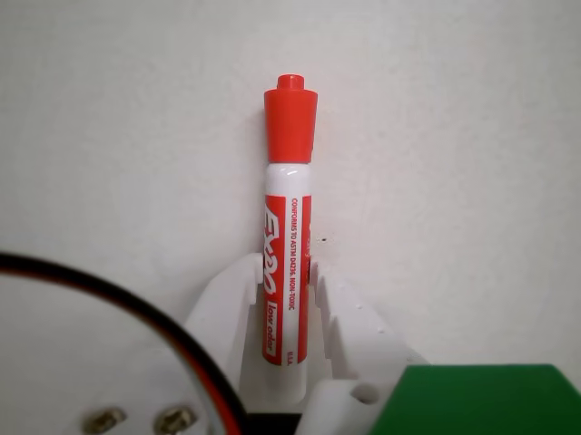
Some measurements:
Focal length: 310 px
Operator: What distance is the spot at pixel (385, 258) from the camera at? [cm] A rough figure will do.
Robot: 14cm
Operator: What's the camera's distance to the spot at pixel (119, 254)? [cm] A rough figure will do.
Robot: 14cm
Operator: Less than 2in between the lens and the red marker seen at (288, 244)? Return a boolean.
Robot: false
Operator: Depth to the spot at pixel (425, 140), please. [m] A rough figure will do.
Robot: 0.14m
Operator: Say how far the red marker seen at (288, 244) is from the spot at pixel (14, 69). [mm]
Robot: 138mm
